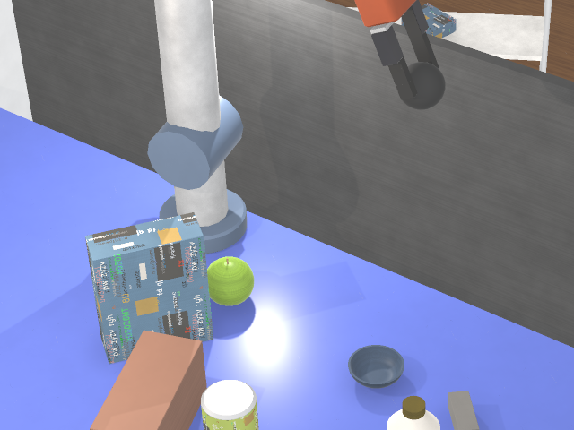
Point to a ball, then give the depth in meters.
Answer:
[426, 85], 2.077 meters

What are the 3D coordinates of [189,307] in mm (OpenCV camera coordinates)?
(-141, 135, 2208)

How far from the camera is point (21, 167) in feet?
8.583

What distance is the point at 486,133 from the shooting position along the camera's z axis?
2345 mm

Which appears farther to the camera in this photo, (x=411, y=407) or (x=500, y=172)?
(x=500, y=172)

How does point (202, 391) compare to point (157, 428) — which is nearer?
point (157, 428)

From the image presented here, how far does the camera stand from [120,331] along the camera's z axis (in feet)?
7.207

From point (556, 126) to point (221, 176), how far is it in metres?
0.522

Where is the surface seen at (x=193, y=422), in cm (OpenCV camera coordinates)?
(-13.1, 29.1, 213.1)

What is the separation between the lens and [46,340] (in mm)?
2273

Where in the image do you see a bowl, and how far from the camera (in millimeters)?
(376, 365), 2199 millimeters

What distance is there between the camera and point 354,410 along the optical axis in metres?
2.136

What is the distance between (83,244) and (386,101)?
0.537 metres

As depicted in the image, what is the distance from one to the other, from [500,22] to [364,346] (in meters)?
1.679

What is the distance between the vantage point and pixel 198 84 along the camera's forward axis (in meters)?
2.247

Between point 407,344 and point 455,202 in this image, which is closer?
point 407,344

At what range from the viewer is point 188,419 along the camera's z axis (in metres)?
2.113

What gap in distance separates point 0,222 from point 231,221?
39.1 cm

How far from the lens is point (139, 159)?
2910mm
